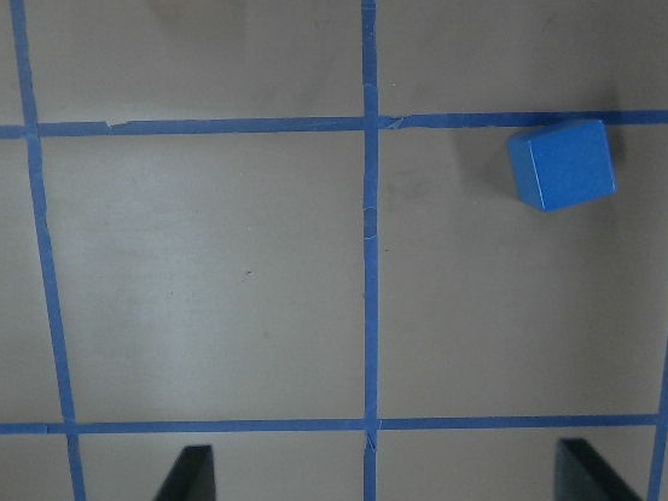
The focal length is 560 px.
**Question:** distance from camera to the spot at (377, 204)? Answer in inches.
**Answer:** That's 16 inches.

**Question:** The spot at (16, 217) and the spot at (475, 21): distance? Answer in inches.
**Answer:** approx 14 inches

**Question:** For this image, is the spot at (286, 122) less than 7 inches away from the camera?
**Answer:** no

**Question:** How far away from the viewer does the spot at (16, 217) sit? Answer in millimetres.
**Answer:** The camera is 423 millimetres from the spot at (16, 217).

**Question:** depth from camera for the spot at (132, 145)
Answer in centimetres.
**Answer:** The spot at (132, 145) sits about 41 centimetres away.

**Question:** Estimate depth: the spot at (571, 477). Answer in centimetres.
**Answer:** It's roughly 13 centimetres from the lens.

